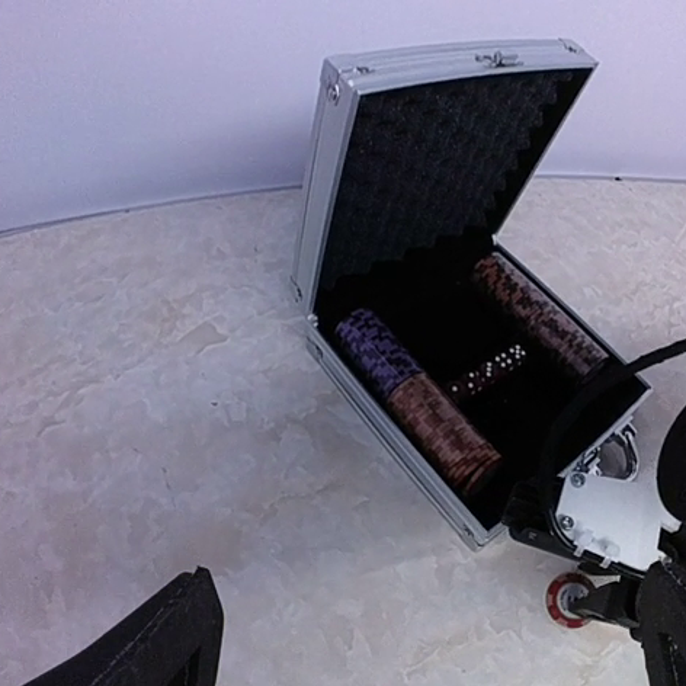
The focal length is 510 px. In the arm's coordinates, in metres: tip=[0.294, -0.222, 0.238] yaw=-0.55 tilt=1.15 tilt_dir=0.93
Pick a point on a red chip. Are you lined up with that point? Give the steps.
Red chip: at (557, 599)
Going straight down, the gripper lands at: (355, 671)
Offset right in the image ≈ 0.135 m
Offset up in the image ≈ 0.048 m
Image right, in the arm's axes = (cos(yaw), sin(yaw)) = (cos(-0.55), sin(-0.55)) = (0.853, -0.523)
Image up, in the arm's axes = (-sin(yaw), cos(yaw)) = (0.523, 0.853)
Move = offset right · image right + offset up · image up = 0.135 · (0.853, -0.523) + 0.048 · (0.523, 0.853) = (0.140, -0.030) m
New position = tip + move = (0.294, -0.222) + (0.140, -0.030) = (0.434, -0.252) m
Distance to move = √(0.140² + (-0.030)²) = 0.143 m
Lined up (within 0.02 m)? 0.143 ≥ 0.02, so no
